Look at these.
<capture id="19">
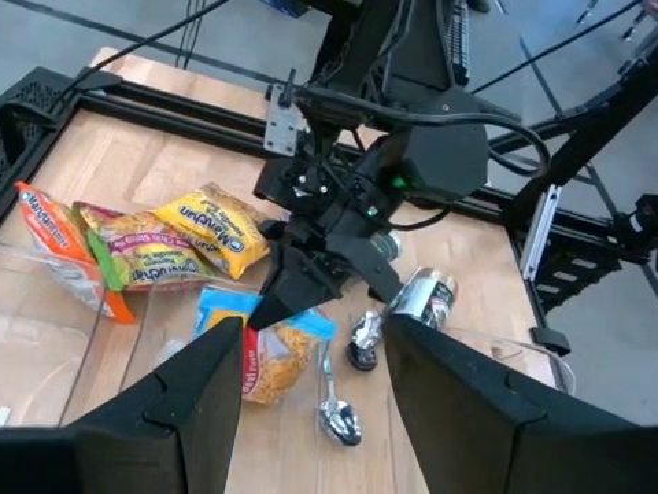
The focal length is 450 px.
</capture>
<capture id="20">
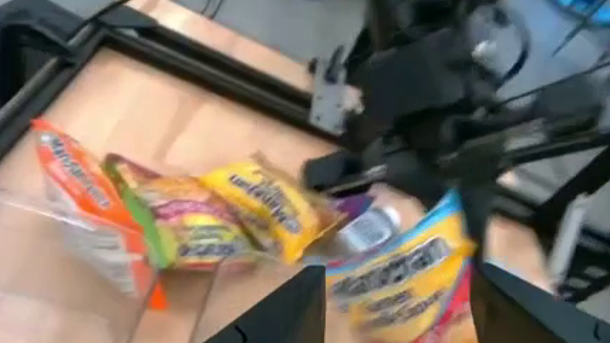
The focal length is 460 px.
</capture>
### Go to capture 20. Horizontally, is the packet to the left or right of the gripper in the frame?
right

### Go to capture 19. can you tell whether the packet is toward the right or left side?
left

